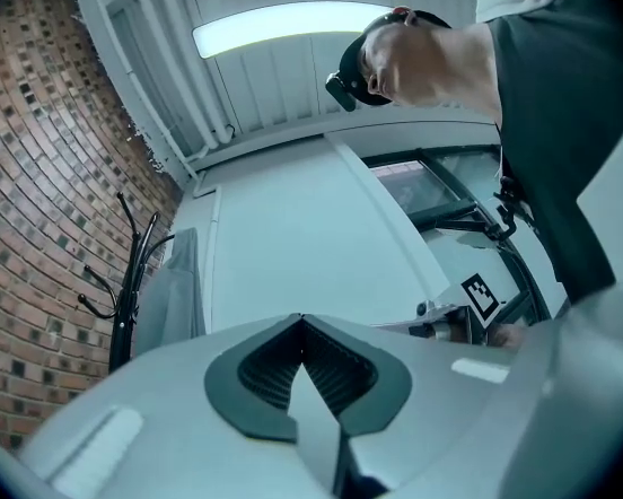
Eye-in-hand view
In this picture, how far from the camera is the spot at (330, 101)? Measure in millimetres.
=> Around 1175 mm.
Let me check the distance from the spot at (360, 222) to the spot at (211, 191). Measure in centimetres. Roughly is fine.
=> Around 104 cm.
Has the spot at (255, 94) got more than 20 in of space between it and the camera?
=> Yes.
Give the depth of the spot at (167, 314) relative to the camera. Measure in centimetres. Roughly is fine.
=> Around 31 cm.
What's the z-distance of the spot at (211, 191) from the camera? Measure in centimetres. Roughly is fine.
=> Around 108 cm.
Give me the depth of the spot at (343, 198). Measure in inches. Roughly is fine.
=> Around 35 in.
